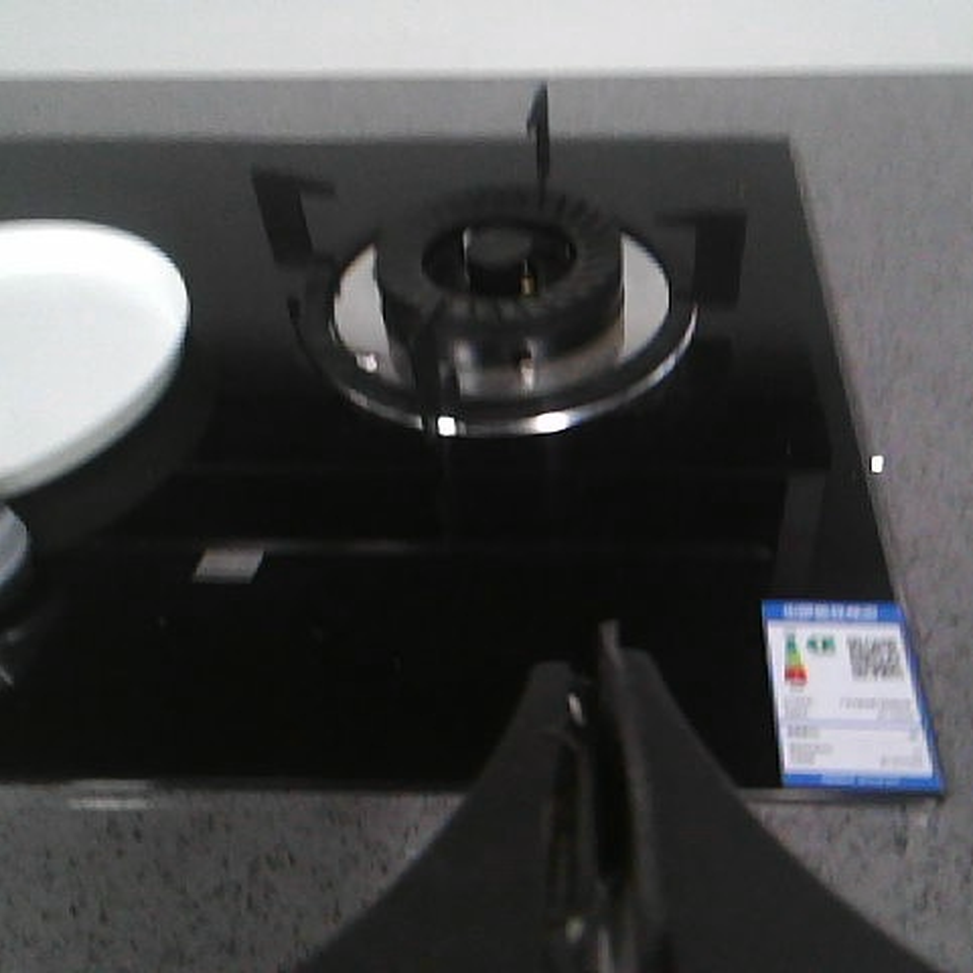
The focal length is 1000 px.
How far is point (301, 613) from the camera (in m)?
0.343
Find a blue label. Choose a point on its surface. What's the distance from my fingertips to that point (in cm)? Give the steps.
Where the fingertips would meet: pixel (601, 736), depth ≈ 11.7 cm
Blue label: pixel (850, 696), depth ≈ 31.5 cm
Forward = object depth - fingertip depth = 31.5 - 11.7 = 19.8 cm
Right of the fingertips ≈ 8.3 cm
Down from the fingertips ≈ 4.1 cm
Distance = √(forward² + right² + down²) = √(19.8² + 8.3² + 4.1²) = 21.9 cm
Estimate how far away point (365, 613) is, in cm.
34.3
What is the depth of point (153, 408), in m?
0.416
